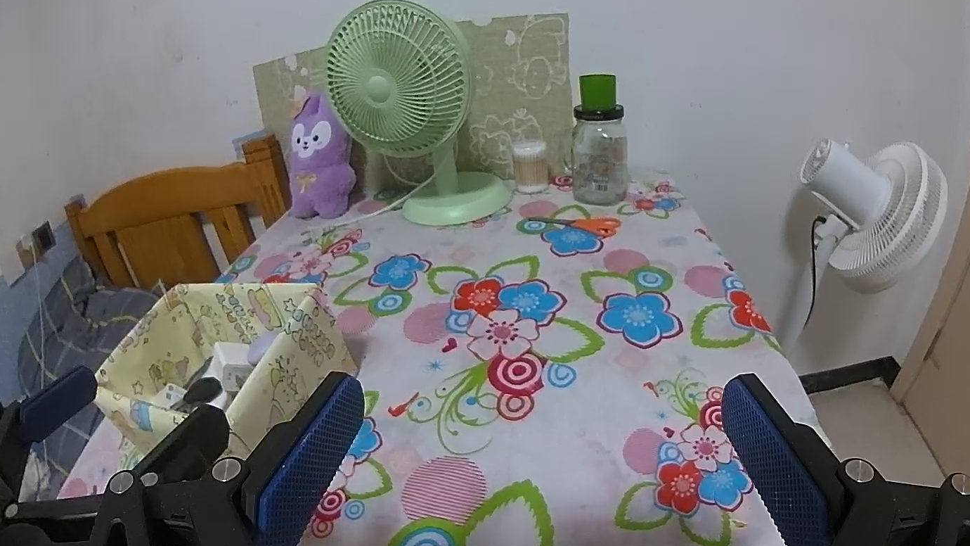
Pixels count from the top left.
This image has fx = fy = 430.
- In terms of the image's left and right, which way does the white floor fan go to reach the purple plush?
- left
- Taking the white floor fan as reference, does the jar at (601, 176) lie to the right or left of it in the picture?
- left
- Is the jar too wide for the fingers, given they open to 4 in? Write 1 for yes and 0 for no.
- 0
